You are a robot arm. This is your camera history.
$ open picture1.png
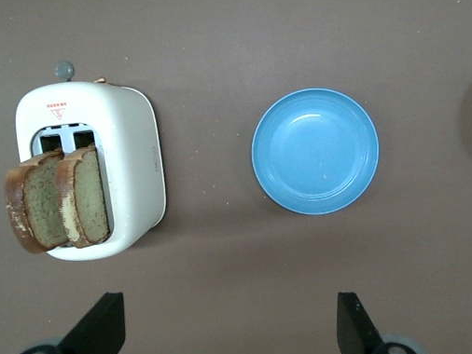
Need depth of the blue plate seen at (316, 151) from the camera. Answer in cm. approximately 57.4 cm
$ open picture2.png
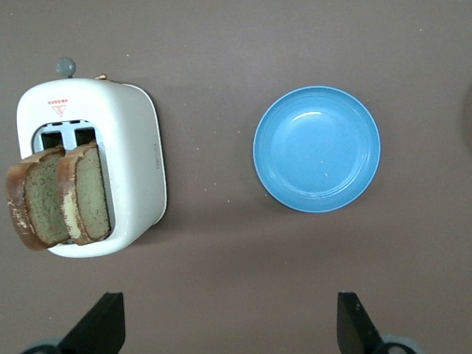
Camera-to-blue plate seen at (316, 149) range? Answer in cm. approximately 57.3 cm
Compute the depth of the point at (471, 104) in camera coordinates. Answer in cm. approximately 54.9 cm
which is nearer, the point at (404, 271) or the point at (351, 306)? the point at (351, 306)
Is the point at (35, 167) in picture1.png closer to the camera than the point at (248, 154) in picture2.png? yes
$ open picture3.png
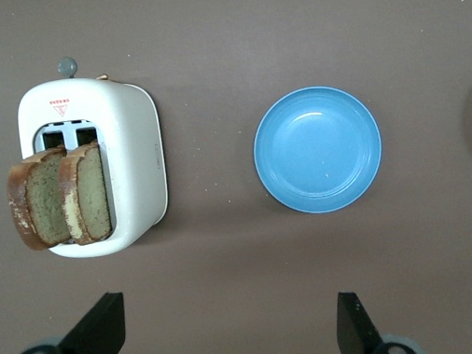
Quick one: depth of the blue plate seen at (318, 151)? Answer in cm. approximately 57.3 cm
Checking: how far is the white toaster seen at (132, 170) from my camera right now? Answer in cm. approximately 45.9 cm
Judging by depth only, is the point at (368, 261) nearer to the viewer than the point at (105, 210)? no
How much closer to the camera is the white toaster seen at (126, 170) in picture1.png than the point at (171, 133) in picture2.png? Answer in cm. 13.8 cm
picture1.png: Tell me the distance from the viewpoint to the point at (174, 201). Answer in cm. approximately 61.1 cm
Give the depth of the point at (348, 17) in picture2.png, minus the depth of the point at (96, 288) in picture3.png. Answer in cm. -10.3 cm
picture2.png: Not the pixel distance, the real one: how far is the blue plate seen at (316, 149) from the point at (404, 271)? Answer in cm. approximately 25.8 cm
